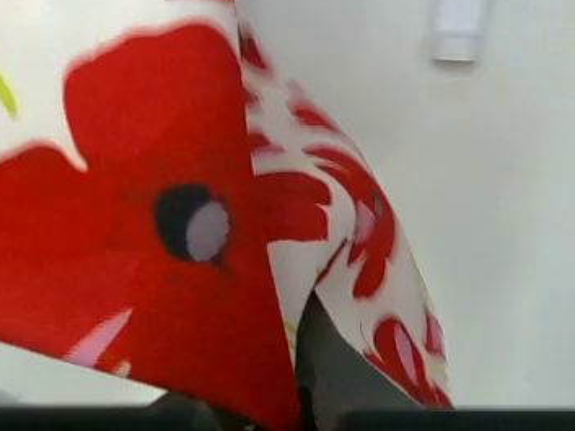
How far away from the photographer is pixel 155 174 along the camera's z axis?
7.7 centimetres

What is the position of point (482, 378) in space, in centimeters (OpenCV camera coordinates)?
(11.2, 9.4, 36.4)

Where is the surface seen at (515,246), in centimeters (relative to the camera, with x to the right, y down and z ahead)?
(13.9, 1.9, 38.6)

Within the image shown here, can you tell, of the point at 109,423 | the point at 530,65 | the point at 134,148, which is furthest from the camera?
the point at 530,65

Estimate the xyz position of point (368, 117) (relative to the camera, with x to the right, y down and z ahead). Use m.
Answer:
(0.056, -0.067, 0.437)

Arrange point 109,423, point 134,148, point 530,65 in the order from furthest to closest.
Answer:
1. point 530,65
2. point 134,148
3. point 109,423

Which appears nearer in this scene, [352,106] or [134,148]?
[134,148]

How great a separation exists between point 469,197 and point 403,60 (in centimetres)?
11.2

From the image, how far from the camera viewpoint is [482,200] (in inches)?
15.76

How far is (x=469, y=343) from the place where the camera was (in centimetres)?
37.3

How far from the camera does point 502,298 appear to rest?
0.378m

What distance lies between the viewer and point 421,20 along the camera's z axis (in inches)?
17.90

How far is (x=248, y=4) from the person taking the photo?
49.2 cm

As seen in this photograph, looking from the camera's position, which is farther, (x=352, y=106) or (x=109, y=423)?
(x=352, y=106)

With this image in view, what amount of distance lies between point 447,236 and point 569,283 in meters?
0.076

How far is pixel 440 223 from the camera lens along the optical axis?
1.316ft

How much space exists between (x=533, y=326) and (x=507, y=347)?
0.78 inches

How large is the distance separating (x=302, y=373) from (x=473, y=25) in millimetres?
384

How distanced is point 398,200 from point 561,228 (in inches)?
3.94

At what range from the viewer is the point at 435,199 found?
1.336ft

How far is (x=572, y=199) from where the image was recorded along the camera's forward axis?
389 millimetres

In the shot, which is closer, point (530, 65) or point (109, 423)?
point (109, 423)

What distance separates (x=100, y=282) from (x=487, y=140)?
377mm
